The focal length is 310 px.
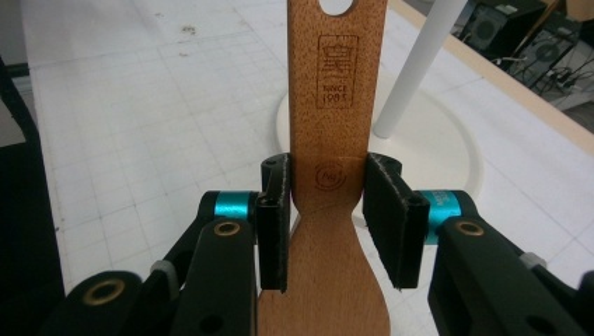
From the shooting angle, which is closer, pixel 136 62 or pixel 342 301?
pixel 342 301

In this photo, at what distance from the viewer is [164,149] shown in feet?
0.875

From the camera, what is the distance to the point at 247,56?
36.9 cm

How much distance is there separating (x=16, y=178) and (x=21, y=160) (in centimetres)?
2.6

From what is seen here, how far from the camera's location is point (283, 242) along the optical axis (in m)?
0.076

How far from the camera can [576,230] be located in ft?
0.912

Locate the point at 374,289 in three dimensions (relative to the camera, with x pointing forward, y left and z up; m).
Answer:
(0.097, -0.025, -0.039)

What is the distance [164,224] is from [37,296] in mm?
160

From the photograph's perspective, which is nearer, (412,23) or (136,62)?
(136,62)

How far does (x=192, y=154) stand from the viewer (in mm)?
268

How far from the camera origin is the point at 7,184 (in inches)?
11.92

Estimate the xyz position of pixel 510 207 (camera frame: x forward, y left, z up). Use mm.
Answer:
(283, -200, -38)

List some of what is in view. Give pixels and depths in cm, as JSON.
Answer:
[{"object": "spatula", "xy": [336, 72], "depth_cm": 8.5}]

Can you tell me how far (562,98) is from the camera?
1.519 m

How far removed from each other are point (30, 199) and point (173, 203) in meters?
0.184

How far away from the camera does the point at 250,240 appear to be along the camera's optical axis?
6.3 centimetres

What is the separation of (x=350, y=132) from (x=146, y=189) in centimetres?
20.2

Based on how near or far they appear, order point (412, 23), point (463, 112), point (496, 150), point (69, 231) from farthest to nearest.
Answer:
1. point (412, 23)
2. point (463, 112)
3. point (496, 150)
4. point (69, 231)
